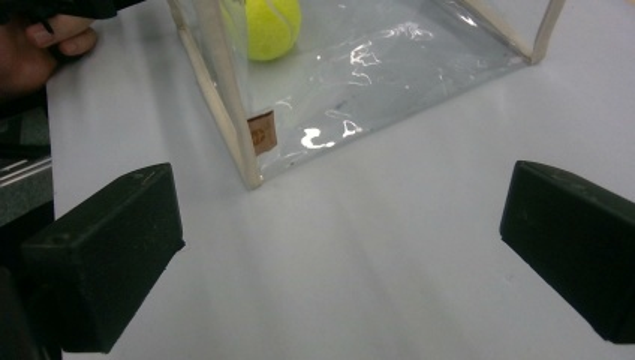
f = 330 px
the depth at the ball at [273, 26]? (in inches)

Around 10.2 in

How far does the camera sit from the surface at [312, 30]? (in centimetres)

Around 30.9 cm

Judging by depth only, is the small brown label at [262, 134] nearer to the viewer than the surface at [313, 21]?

Yep

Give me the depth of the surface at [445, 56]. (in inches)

Around 10.8 in

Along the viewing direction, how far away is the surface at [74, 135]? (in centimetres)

Around 27.3 cm

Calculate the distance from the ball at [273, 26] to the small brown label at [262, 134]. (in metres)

Around 0.111 m

